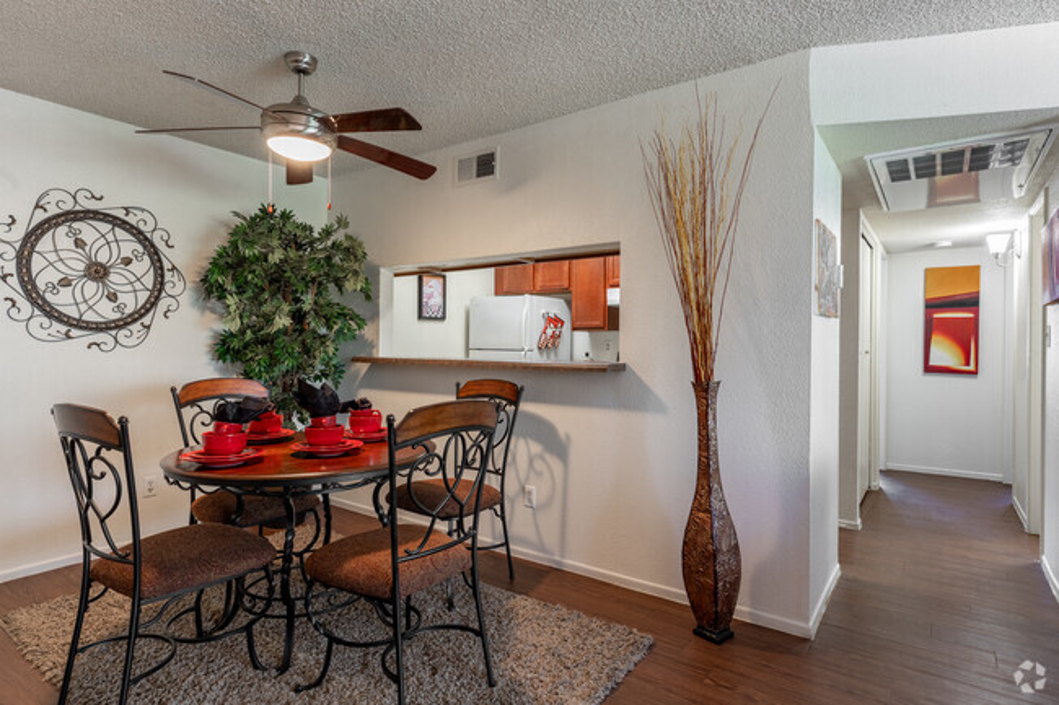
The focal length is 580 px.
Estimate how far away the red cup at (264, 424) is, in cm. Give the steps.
Edge pixels: (250, 423), (282, 423)
True span ≈ 13.4 cm
Span in pixels = 282 − 250 = 32 px
Depth = focal length × true span ÷ span in pixels = 580 × 13.4 ÷ 32 = 242.9 cm
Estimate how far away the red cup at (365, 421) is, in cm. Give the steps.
Edge pixels: (348, 421), (382, 421)
True span ≈ 13.6 cm
Span in pixels = 382 − 348 = 34 px
Depth = focal length × true span ÷ span in pixels = 580 × 13.6 ÷ 34 = 232.0 cm
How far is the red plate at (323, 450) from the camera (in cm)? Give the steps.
Edge pixels: (292, 451), (363, 446)
True span ≈ 24.9 cm
Span in pixels = √((363 − 292)² + (451 − 446)²) = 71 px
Depth = focal length × true span ÷ span in pixels = 580 × 24.9 ÷ 71 = 203.4 cm
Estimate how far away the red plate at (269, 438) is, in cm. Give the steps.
Edge pixels: (247, 439), (298, 433)
True span ≈ 20.7 cm
Span in pixels = √((298 − 247)² + (439 − 433)²) = 51 px
Depth = focal length × true span ÷ span in pixels = 580 × 20.7 ÷ 51 = 235.4 cm
